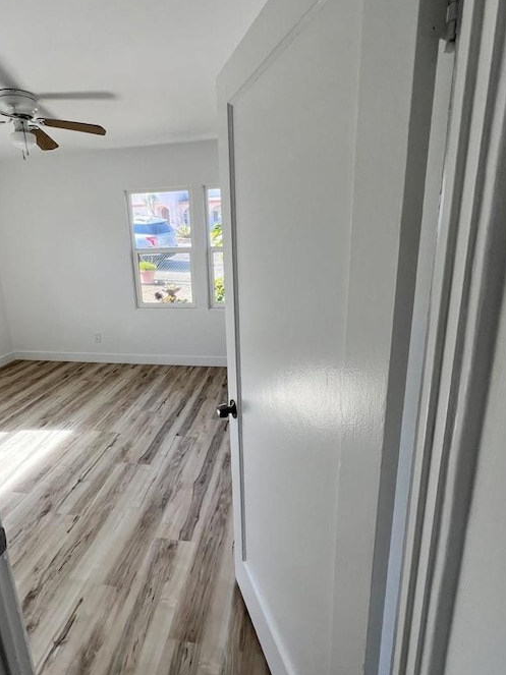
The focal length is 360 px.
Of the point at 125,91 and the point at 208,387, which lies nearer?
the point at 125,91

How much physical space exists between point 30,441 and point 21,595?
54.6 inches

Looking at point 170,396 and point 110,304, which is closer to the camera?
point 170,396

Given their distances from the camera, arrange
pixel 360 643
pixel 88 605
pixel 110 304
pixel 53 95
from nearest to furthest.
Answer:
pixel 360 643, pixel 88 605, pixel 53 95, pixel 110 304

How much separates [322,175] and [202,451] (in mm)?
2319

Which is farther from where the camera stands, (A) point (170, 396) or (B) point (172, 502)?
(A) point (170, 396)

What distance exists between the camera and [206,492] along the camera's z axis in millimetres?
2210

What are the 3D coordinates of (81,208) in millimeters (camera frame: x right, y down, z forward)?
(-1926, -1452, 3792)

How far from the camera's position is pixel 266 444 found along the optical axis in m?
1.11

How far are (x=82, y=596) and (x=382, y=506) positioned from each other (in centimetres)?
163

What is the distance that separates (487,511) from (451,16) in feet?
1.92

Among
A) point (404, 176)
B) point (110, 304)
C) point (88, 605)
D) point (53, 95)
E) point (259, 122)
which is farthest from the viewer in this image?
point (110, 304)

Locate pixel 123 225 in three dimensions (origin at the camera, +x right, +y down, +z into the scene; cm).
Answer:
(-145, -125, 381)

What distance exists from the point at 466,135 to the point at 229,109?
0.83 meters

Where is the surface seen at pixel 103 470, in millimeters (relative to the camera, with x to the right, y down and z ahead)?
(-1021, 897, 2379)

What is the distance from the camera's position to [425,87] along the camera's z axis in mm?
435

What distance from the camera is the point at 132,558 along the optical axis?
5.77 feet

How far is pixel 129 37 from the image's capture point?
5.01 feet

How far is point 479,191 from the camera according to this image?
15.9 inches

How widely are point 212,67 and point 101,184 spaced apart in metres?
2.29

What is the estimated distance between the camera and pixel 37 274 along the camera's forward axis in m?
4.07

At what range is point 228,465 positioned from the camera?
8.07 feet

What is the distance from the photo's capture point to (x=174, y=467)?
243 cm
